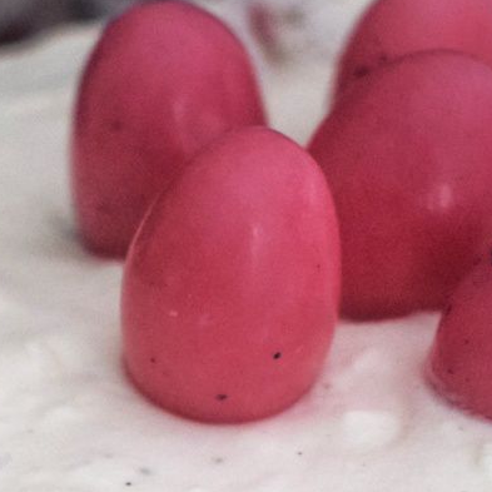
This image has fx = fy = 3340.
How far off is the pink egg-shaped candy seen at x=233, y=281 from whoever took this picture in meters?
Answer: Roughly 0.297 m.
To grasp the pink egg-shaped candy seen at x=233, y=281, what opening width is needed in meters?
Answer: Roughly 0.019 m.
